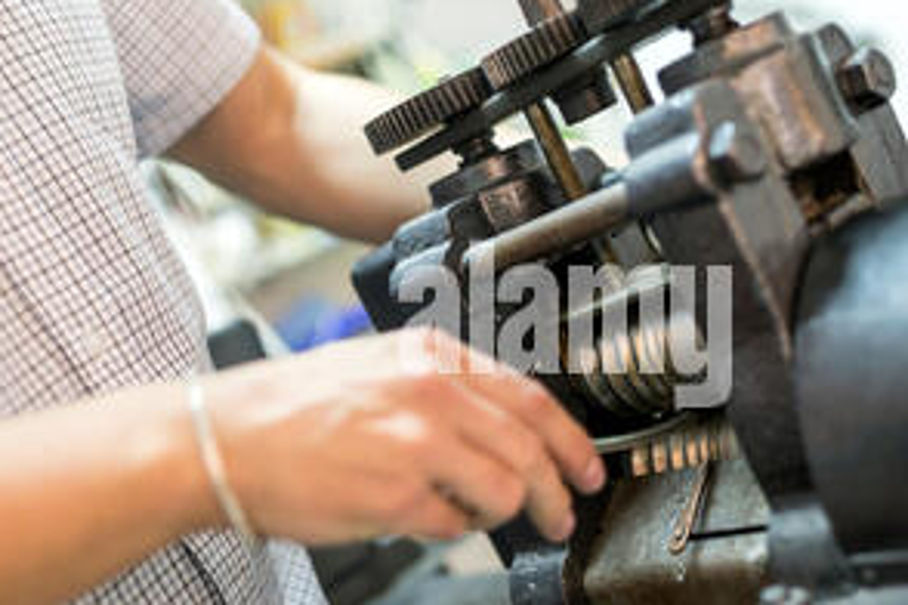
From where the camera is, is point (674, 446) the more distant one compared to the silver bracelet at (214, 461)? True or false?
True
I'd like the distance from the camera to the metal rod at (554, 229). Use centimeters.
~74.7 cm
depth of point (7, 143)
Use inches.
~33.0 in
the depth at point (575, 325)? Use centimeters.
~78.6 cm
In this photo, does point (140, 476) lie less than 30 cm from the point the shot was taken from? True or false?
False
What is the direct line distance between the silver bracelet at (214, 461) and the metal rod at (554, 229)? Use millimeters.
~167 mm
